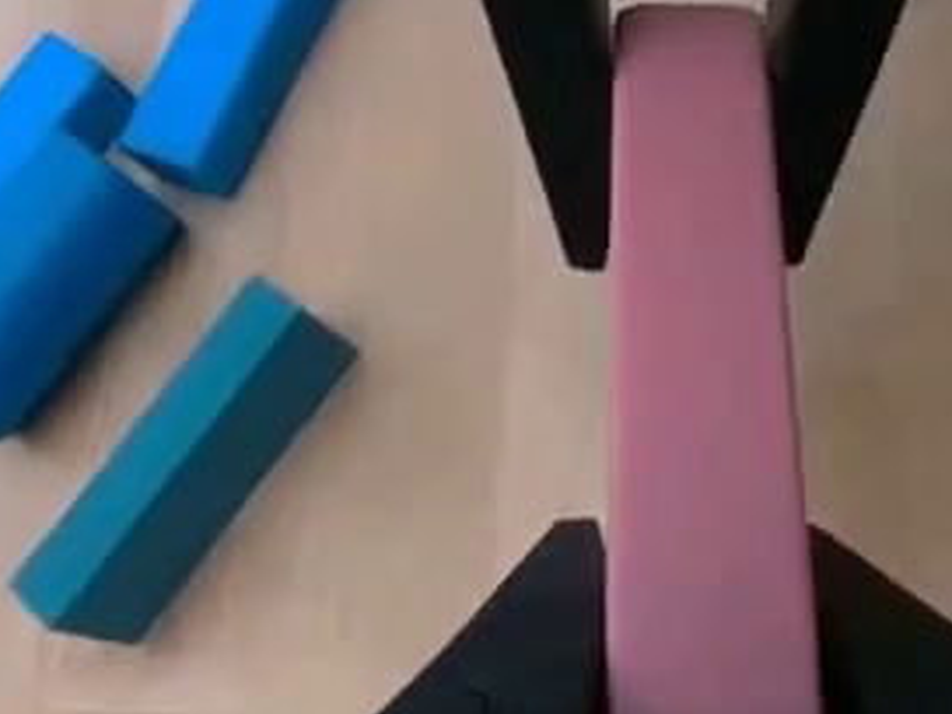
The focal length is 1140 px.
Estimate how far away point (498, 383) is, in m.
0.213
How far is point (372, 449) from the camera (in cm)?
21.6
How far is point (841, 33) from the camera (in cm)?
9.9
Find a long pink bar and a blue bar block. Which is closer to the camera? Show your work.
Long pink bar: at (708, 582), depth ≈ 7.6 cm
Blue bar block: at (211, 99), depth ≈ 24.0 cm
Depths: 7.6 < 24.0
Closer: long pink bar
